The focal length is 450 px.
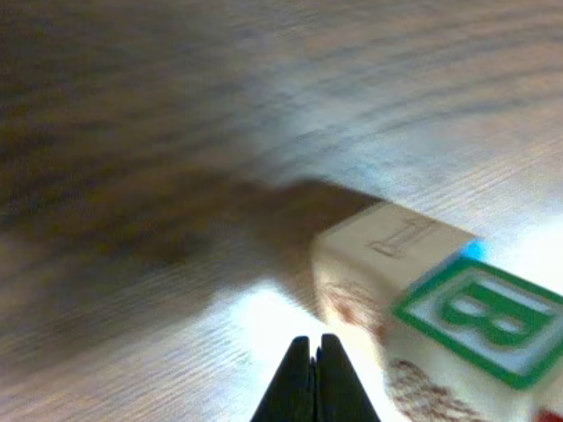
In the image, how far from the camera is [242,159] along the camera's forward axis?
92mm

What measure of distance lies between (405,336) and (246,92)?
5.8 centimetres

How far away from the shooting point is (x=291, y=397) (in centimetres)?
6.9

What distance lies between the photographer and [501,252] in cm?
16.9

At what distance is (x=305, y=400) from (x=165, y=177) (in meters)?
0.046

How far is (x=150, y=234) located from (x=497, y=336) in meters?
0.067

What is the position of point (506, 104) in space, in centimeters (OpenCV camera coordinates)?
(7.4, -3.5, 14.1)

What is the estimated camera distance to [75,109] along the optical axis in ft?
0.239

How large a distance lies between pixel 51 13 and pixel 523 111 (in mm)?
142

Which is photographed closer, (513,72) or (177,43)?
(177,43)

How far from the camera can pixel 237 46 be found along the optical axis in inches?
3.31

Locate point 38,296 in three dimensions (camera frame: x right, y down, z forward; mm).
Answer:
(-40, 14, 79)

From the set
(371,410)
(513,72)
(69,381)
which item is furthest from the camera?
(513,72)

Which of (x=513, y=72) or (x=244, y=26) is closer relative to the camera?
(x=244, y=26)

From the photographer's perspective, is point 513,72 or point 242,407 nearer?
point 242,407

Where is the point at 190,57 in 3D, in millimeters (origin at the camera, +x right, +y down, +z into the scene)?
(-16, -27, 80)

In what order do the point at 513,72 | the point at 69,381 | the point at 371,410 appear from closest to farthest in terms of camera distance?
the point at 371,410
the point at 69,381
the point at 513,72

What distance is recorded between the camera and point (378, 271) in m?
0.097

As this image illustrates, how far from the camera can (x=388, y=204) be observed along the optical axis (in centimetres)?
12.1

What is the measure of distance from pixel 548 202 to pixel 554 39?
0.068m

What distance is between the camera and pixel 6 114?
0.223ft

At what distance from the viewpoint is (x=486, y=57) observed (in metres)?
0.127

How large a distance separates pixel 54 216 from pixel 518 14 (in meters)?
0.136
